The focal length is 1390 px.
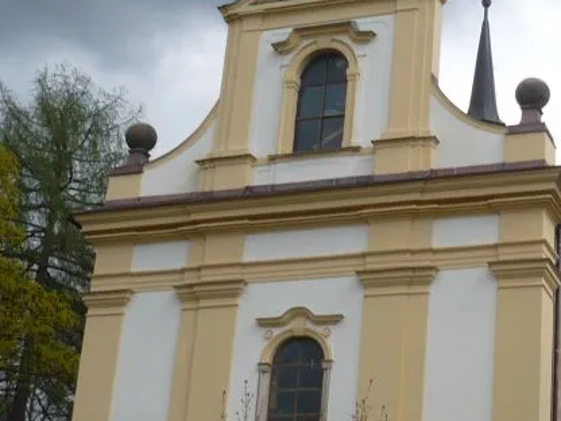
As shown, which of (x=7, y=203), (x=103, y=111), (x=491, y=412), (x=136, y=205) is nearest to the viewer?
(x=491, y=412)

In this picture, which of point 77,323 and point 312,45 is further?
point 77,323

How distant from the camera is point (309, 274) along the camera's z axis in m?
23.4

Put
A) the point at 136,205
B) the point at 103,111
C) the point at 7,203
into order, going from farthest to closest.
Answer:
the point at 103,111 > the point at 7,203 > the point at 136,205

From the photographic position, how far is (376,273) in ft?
74.5

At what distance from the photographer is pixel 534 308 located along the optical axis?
21.3 metres

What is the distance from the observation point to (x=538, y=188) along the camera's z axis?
21844 mm

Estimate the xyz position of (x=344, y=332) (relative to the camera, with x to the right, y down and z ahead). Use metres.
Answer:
(1.04, 2.00, 22.71)

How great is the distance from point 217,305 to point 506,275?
5.15m

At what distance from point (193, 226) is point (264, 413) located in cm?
374

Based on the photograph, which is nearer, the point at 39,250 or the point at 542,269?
the point at 542,269

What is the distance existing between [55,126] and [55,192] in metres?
1.83

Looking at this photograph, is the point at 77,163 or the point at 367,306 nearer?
the point at 367,306

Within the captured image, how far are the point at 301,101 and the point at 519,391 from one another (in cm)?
718

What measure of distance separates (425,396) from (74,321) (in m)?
11.8

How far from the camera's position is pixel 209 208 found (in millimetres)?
24433

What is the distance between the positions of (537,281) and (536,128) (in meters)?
2.70

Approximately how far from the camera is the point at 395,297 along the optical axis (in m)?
22.5

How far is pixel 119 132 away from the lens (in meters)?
36.4

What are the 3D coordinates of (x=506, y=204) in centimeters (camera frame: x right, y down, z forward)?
(362, -11, 2212)

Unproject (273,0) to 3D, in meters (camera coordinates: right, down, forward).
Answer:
(-0.12, -3.87, 26.05)

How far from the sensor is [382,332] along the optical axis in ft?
73.1

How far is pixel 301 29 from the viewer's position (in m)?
25.5
